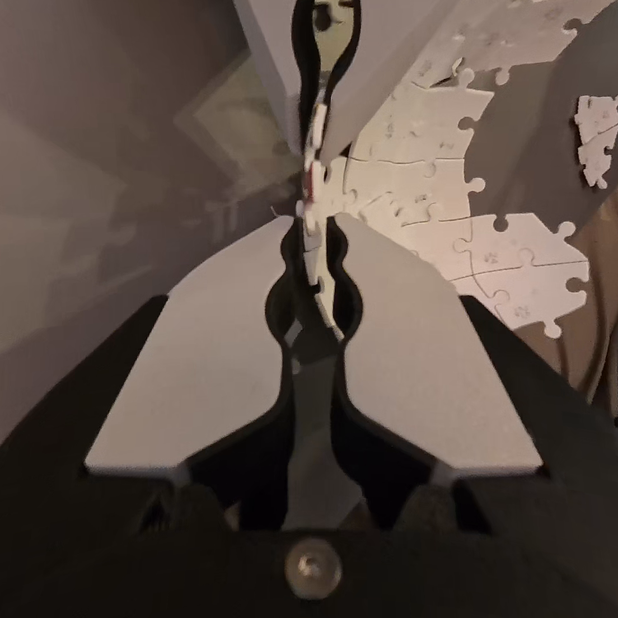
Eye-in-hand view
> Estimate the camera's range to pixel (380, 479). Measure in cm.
7.4 centimeters
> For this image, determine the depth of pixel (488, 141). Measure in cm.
19.4 centimeters
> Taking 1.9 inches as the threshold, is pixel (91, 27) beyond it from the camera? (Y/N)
Y
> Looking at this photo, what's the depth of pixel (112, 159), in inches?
4.7 inches
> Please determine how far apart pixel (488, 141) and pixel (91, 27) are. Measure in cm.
16.2 centimeters
